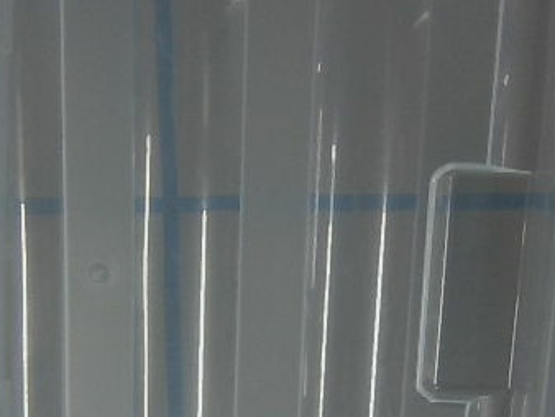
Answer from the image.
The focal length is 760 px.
<question>the depth at the spot at pixel (414, 291) in cm? Roughly is fine.</question>
<answer>Close to 46 cm.</answer>
<question>Find the distance between the spot at pixel (270, 414) and the camera. Measure in cm. Roughly is fine.</question>
<answer>46 cm.</answer>
<question>What's the 3D distance the spot at pixel (403, 110) to the spot at pixel (270, 414) in cm? Roughly is fine.</question>
<answer>My estimate is 20 cm.</answer>
<question>Can you tell how far the spot at pixel (9, 271) is from the camera in cm? Roughly is fine.</question>
<answer>Estimated at 45 cm.</answer>
<question>How far is the spot at pixel (271, 41) from where the picture was taken in cm? Roughly is fine.</question>
<answer>Roughly 44 cm from the viewpoint.</answer>
<question>How far is the spot at pixel (232, 196) from where the picture was taken in cm? Roughly is fine.</question>
<answer>About 45 cm from the camera.</answer>
<question>Distance of the spot at pixel (403, 110) from the lens in cm? Roughly is fine.</question>
<answer>I'd estimate 45 cm.</answer>
<question>What's the distance from my viewpoint to the spot at pixel (435, 32) in cm? Roughly is fine.</question>
<answer>Roughly 44 cm from the viewpoint.</answer>
